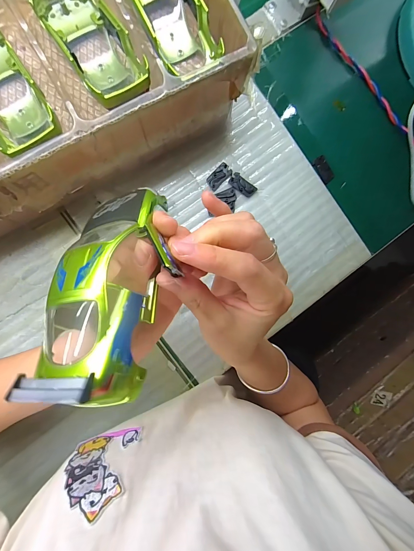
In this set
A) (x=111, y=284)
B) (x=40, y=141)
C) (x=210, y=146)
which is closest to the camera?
(x=111, y=284)

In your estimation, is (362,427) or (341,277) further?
(362,427)

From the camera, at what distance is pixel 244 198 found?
0.309 m

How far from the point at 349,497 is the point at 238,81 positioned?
1.132 feet

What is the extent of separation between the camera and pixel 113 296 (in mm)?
116

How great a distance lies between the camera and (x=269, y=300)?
14.2 cm

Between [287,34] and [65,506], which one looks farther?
[287,34]

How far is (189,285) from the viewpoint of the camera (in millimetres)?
134

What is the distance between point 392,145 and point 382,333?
20.13 inches

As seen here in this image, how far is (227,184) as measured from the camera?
30.7 centimetres

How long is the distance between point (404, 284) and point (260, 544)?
0.855 metres

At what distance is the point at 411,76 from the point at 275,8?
0.201 metres

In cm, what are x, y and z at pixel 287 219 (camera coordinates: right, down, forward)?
(10.1, -7.0, 31.6)

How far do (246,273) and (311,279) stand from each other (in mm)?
225

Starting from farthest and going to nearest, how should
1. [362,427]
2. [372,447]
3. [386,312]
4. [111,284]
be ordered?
[386,312] > [362,427] > [372,447] > [111,284]

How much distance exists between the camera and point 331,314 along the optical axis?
0.950 metres

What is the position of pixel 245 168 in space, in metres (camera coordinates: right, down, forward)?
(0.047, -0.132, 0.310)

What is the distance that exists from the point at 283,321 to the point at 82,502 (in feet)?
0.827

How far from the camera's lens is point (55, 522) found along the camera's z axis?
16.4 centimetres

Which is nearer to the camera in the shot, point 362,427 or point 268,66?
point 268,66

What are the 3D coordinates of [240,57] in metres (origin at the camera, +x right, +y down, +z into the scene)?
(0.028, -0.183, 0.211)

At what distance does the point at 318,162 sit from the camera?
32.3 cm

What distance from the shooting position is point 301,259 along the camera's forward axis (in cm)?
31.8
